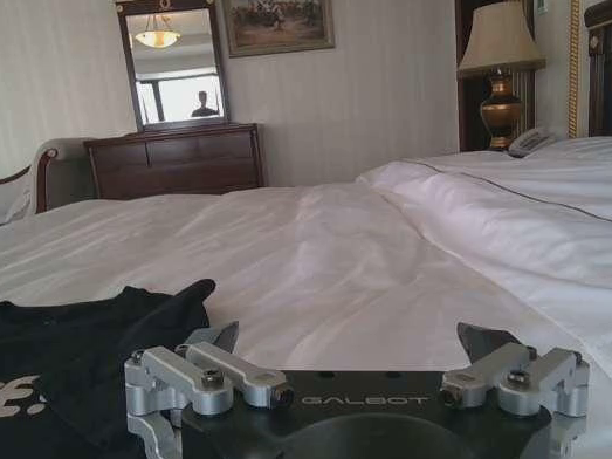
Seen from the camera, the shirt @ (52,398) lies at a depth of 0.42 m.
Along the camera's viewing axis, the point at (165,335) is 0.48 m out.
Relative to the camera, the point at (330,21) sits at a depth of 3.43 m.
